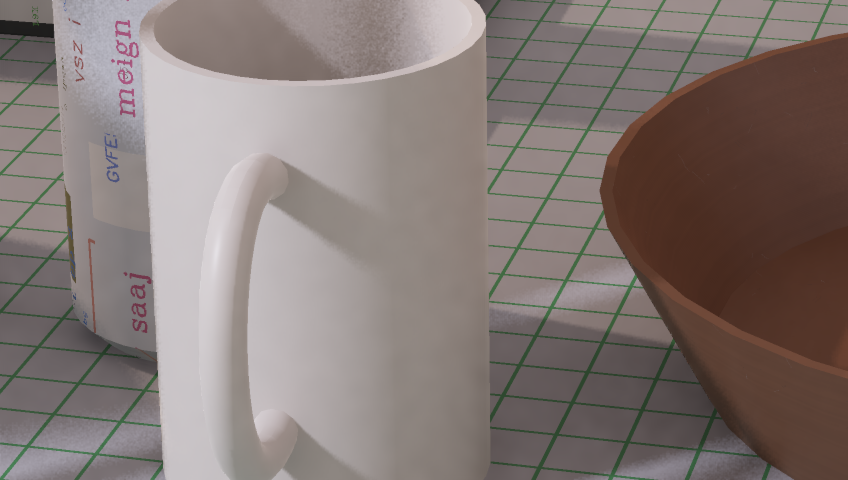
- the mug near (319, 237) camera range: 68.9 cm
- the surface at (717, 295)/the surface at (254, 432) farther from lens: the surface at (717, 295)
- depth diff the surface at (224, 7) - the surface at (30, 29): -26.8 cm
